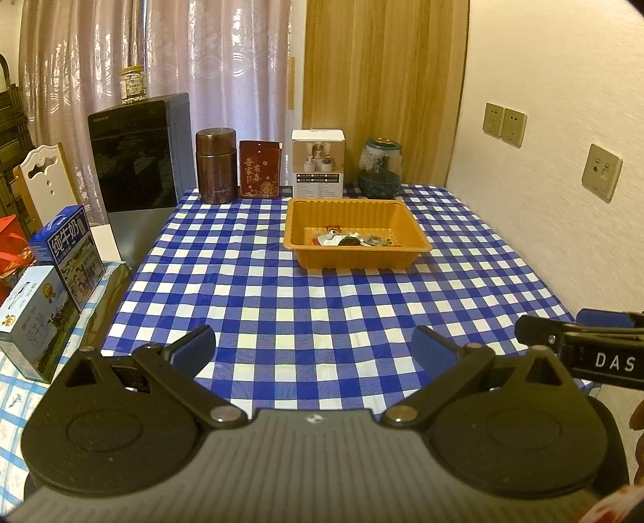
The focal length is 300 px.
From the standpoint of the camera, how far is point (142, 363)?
75 mm

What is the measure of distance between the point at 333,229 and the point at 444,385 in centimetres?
63.4

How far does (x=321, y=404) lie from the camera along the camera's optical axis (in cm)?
33.9

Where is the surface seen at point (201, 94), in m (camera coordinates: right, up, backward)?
(-0.625, 0.891, -1.426)

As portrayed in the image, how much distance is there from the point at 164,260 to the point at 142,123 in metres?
0.548

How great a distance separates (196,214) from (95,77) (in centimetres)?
145.4

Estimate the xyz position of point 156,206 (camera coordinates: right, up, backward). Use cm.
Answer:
(-56.0, 17.1, -96.1)

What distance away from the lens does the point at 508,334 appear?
430 mm

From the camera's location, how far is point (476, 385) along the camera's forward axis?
7.1 centimetres

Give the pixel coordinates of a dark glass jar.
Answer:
[381, 169]

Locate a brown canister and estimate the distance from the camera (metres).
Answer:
(216,165), 0.733 metres

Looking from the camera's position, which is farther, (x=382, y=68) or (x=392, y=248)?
(x=382, y=68)

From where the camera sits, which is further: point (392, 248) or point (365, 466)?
point (392, 248)

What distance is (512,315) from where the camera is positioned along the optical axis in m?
0.467

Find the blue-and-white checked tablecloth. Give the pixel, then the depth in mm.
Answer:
(306, 297), 511 mm

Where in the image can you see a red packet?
(260, 169)

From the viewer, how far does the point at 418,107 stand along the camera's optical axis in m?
0.814

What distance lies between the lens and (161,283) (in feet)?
1.668

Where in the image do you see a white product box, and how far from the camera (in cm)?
(319, 163), 74.3 cm

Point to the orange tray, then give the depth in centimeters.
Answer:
(356, 256), 55.0 centimeters

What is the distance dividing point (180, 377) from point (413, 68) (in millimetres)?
953

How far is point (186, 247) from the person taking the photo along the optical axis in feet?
2.007

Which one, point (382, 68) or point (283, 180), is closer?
point (382, 68)
